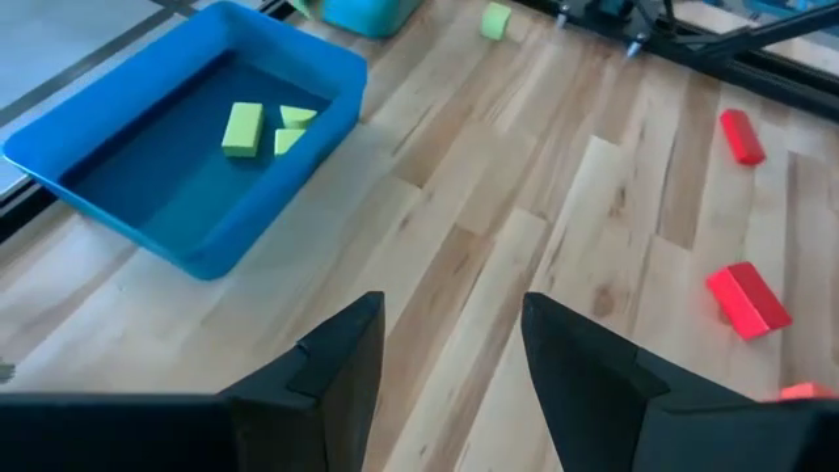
Question: Suppose the image were accidentally flipped top-to-bottom. On which side of centre would the red block near 755,312 then be, right or left?
Answer: right

Question: One statement says the red block near 755,312 is right of the image centre; another says it is left. Which should be rejected, the second or the first?
Answer: the second

